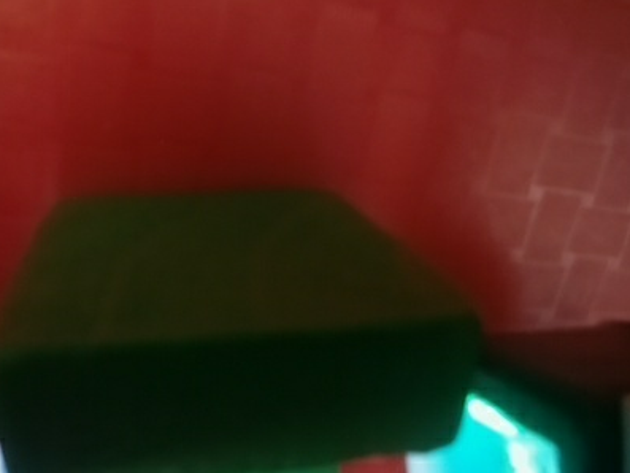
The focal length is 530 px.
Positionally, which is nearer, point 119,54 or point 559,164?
point 119,54

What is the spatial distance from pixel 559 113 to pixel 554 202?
1.5 cm

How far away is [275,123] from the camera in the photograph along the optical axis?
7.7cm

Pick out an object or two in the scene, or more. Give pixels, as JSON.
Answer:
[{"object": "green block", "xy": [229, 319]}]

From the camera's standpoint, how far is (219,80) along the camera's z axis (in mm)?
73

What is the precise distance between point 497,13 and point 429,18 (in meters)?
0.012

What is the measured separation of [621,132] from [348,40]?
0.054 metres

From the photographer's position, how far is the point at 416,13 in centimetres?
7.9

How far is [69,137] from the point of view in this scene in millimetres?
69

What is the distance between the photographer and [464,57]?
0.273 feet

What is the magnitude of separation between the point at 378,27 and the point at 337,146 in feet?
0.060

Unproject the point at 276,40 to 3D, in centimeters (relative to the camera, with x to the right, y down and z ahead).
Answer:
(-0.5, -2.8, 7.4)

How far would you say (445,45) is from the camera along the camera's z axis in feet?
0.268

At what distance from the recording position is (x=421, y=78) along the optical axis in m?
0.082

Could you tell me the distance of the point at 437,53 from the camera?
82 millimetres

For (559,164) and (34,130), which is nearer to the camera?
(34,130)

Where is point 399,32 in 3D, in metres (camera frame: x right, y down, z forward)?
(0.013, -0.030, 0.079)
